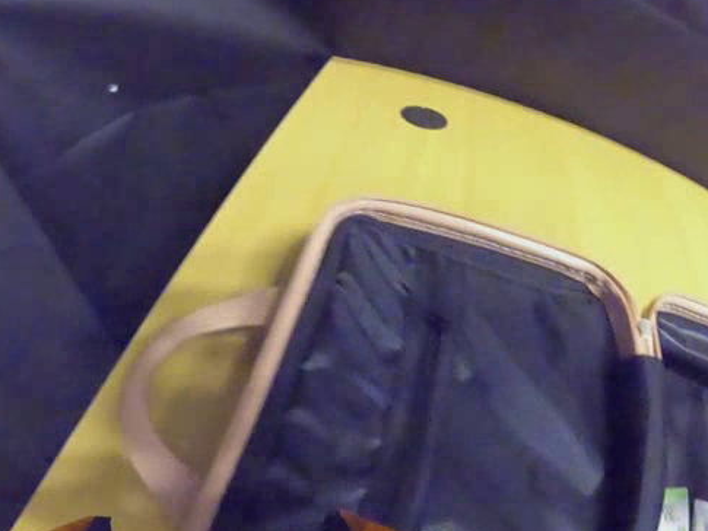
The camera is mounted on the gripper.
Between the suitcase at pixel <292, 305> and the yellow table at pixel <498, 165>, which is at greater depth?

yellow table

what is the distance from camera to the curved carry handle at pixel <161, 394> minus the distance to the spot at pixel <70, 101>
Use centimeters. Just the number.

-23

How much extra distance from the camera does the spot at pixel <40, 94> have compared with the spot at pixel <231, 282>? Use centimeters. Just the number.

12

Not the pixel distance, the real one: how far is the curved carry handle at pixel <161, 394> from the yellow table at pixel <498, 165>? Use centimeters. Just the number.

42

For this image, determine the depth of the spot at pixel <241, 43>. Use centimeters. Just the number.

58

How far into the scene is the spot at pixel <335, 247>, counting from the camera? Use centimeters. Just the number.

30

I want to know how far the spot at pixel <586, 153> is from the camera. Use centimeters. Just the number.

55

